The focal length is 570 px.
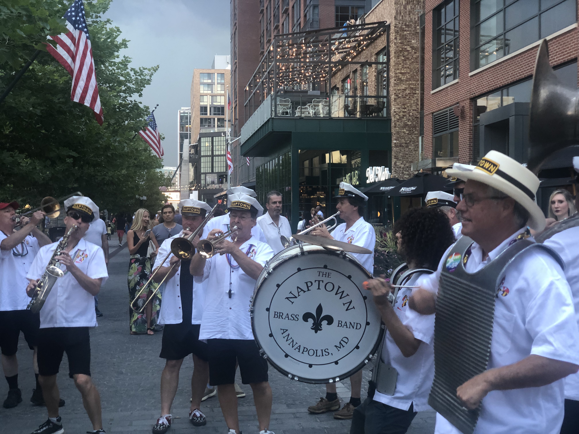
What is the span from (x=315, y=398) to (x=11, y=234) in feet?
11.9

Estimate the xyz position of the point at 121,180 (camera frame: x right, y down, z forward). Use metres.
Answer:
(-5.62, -1.21, 19.05)

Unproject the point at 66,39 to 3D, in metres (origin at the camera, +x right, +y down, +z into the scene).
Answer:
(-4.07, -3.24, 10.43)

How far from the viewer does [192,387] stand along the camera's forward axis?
5.40m

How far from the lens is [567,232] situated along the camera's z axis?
2.64 m

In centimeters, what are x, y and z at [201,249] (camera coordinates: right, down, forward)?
(-66, 25, 430)

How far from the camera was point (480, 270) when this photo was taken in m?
2.20

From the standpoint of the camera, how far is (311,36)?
26.2 metres

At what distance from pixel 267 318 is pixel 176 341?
7.35ft

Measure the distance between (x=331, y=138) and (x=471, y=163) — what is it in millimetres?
8366

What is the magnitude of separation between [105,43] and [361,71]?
581 inches

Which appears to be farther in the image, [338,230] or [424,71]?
[424,71]

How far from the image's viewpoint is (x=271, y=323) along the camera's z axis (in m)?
3.39

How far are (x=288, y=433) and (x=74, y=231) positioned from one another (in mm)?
2547

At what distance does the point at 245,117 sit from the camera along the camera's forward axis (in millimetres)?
39594

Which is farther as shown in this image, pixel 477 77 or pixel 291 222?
pixel 291 222

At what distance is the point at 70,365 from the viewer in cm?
466

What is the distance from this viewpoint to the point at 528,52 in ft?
50.9

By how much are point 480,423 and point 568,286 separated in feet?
2.07

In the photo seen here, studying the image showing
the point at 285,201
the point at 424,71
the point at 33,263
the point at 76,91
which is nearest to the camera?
the point at 33,263

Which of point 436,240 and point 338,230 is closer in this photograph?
point 436,240

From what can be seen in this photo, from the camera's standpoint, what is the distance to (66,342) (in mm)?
4641

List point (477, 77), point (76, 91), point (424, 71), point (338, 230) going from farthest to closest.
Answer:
point (424, 71) → point (477, 77) → point (76, 91) → point (338, 230)
